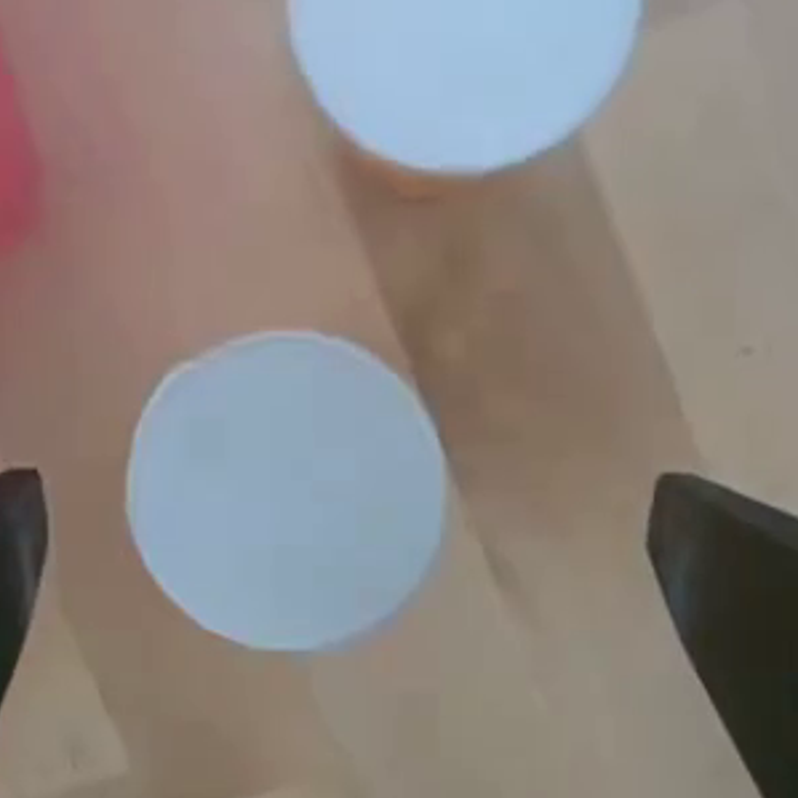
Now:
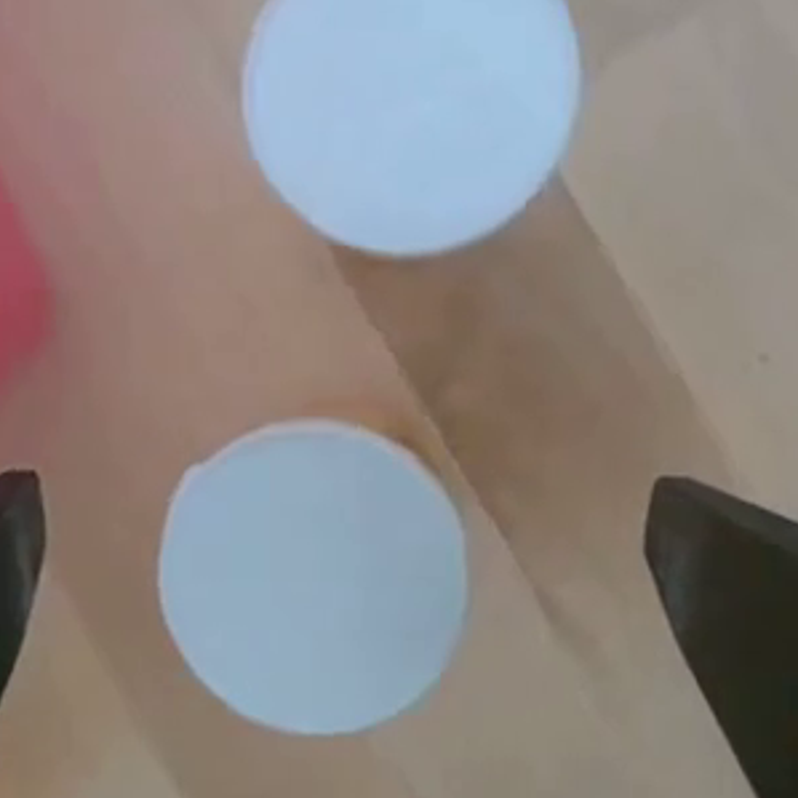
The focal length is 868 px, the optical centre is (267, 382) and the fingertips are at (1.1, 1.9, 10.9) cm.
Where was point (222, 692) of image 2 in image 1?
[181, 590]
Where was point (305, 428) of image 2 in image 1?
[306, 337]
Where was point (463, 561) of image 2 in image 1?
[442, 505]
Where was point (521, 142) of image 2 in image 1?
[573, 75]
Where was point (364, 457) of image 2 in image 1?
[361, 373]
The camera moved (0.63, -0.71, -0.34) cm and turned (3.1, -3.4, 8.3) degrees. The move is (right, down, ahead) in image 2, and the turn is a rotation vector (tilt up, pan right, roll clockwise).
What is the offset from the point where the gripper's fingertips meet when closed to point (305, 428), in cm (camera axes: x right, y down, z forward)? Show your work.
In image 1: (306, 337)
Lens distortion: small
With the camera's turn undone = (306, 337) rotated by (-3.1, 3.4, -8.3) degrees = (354, 375)
Shift in y = 375 - 428 = -53 px
Pixels from centre = 375 - 382 = -7 px
Depth = (focal length * move down - pixels from centre * move ahead) / shift = (868 * (-0.71) - (-7) * (-0.34)) / (-53) = (-616.28 - 2.38) / (-53) = -618.66 / (-53) = 11.7 cm
Right of the camera = (x - centre x) * depth / focal length = (305 - 267) * 11.7 / 868 = 0.5 cm
Down from the camera = (y - centre y) * depth / focal length = (428 - 382) * 11.7 / 868 = 0.6 cm
Offset = (right, down, depth) - fingertips = (0.5, 0.6, 11.7) - (1.1, 1.9, 10.9) = (-0.6, -1.3, 0.8) cm
Would closing now pinch that exact spot? maybe
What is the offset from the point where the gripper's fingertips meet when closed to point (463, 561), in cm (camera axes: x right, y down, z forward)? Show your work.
In image 1: (442, 505)
Lens distortion: small
With the camera's turn undone = (442, 505) rotated by (-3.1, 3.4, -8.3) degrees = (518, 524)
Shift in x = 518 - 463 = 55 px
Pixels from centre = 518 - 267 = 251 px
Depth = (focal length * move right - pixels from centre * move ahead) / shift = (868 * 0.63 - 251 * (-0.34)) / 55 = (546.84 - (-85.34)) / 55 = 632.18 / 55 = 11.5 cm
Right of the camera = (x - centre x) * depth / focal length = (463 - 267) * 11.5 / 868 = 2.6 cm
Down from the camera = (y - centre y) * depth / focal length = (561 - 382) * 11.5 / 868 = 2.4 cm
Offset = (right, down, depth) - fingertips = (2.6, 2.4, 11.5) - (1.1, 1.9, 10.9) = (1.5, 0.5, 0.6) cm
Would closing now pinch that exact spot? yes
